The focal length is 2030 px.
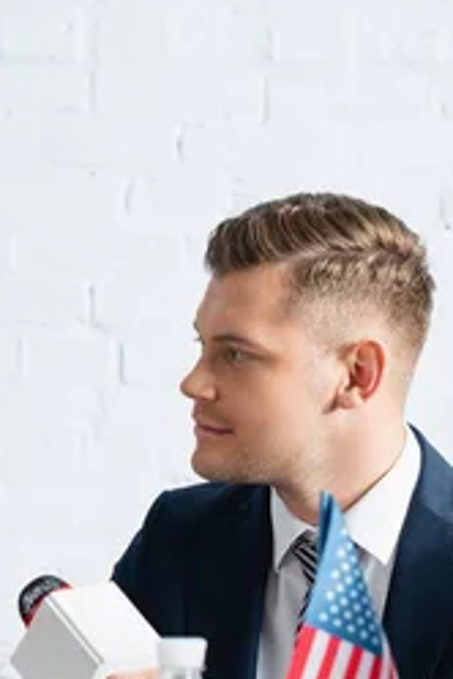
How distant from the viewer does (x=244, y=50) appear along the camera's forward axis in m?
3.35

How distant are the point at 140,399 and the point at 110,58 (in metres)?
0.55

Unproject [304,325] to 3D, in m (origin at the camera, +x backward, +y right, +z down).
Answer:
(-2.60, 0.10, -0.02)

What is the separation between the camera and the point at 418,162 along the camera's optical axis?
3.36 m

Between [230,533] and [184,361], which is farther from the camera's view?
[184,361]

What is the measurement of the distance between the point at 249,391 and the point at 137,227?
80cm

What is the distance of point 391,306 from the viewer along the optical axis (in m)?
2.68

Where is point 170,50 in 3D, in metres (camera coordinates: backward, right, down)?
(-3.34, -0.09, -0.47)

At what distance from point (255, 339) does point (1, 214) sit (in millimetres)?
835

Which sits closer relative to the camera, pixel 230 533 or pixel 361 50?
pixel 230 533

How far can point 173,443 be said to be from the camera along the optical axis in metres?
3.30

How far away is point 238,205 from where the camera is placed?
131 inches

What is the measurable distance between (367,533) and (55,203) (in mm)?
1046

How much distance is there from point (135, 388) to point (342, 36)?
66 cm

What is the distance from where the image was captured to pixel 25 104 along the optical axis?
10.9 feet

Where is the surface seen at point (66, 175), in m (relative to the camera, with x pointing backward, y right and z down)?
(-3.31, -0.26, -0.26)

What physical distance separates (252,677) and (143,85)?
123 centimetres

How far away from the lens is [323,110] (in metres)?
3.35

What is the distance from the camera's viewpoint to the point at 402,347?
2.69m

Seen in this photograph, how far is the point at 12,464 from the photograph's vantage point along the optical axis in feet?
10.7

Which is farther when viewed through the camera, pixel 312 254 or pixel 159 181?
pixel 159 181
